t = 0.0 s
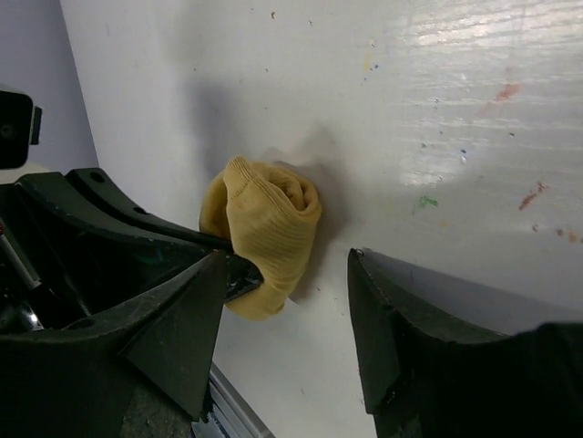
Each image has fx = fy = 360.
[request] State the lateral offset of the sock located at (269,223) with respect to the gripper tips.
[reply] 0.7 cm to the left.
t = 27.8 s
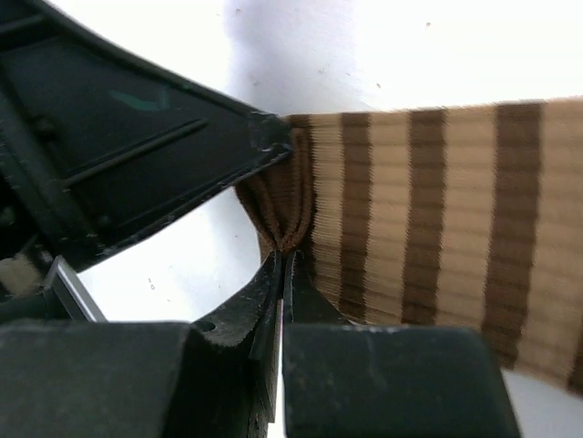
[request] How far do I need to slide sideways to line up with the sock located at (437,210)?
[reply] 4.8 cm to the right.
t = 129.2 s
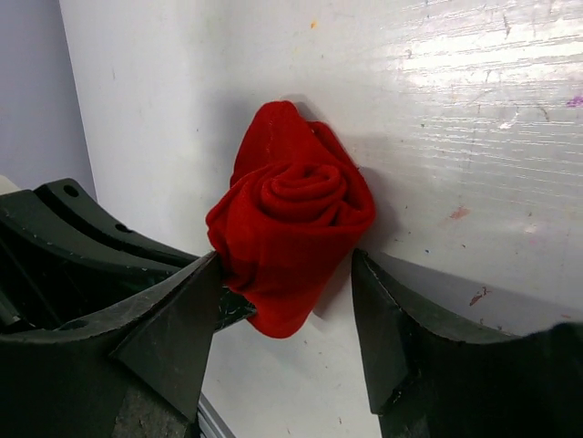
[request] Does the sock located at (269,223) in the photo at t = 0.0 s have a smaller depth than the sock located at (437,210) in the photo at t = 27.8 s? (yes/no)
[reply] No.
